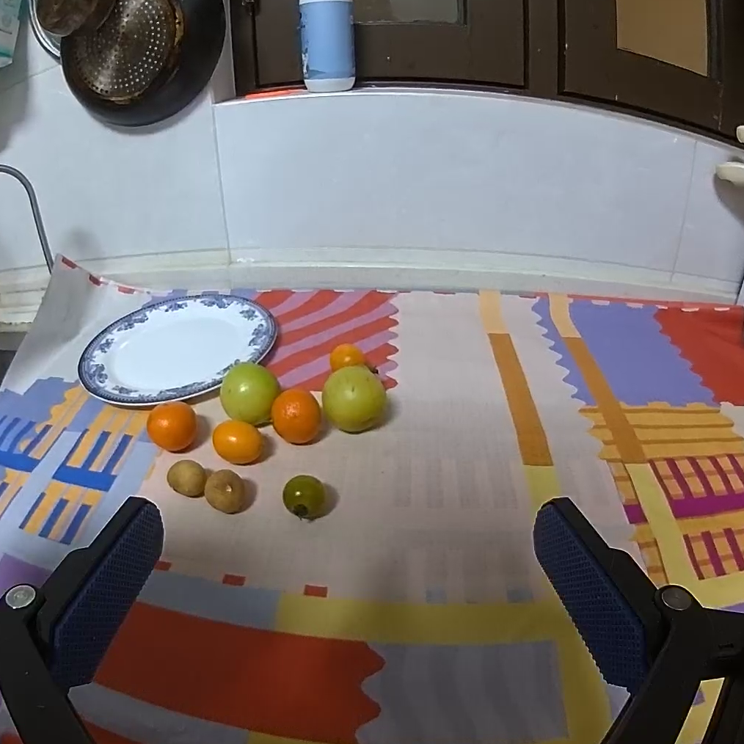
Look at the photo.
Query: If you measured from the camera, would the round plate seen at (x=177, y=348) or the orange seen at (x=295, y=411) be closer?
Result: the orange
Query: Is the breadth of the orange seen at (x=295, y=411) smaller than 6.7 centimeters? Answer yes or no.
Result: yes
